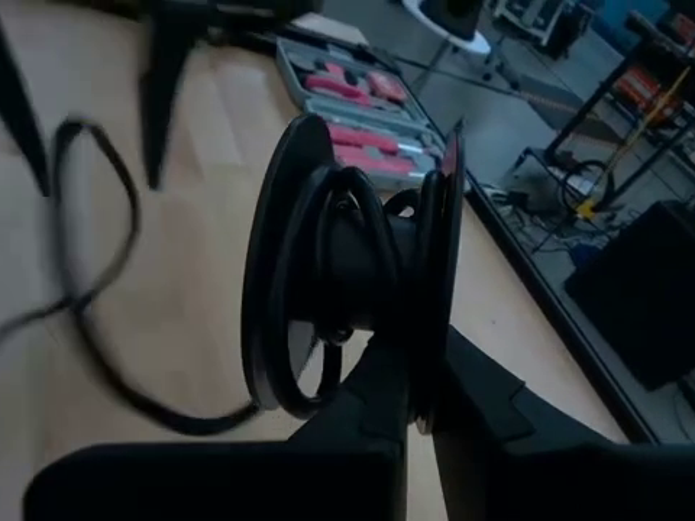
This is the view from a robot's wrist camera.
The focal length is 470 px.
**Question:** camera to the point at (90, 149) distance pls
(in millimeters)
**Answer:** roughly 380 millimeters

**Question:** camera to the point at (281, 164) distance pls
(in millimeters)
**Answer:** roughly 110 millimeters

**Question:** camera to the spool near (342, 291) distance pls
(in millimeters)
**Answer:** roughly 108 millimeters

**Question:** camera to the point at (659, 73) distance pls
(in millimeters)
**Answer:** roughly 2321 millimeters

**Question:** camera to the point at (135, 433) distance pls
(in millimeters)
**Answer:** roughly 260 millimeters

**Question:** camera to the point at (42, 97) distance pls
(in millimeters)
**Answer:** roughly 392 millimeters

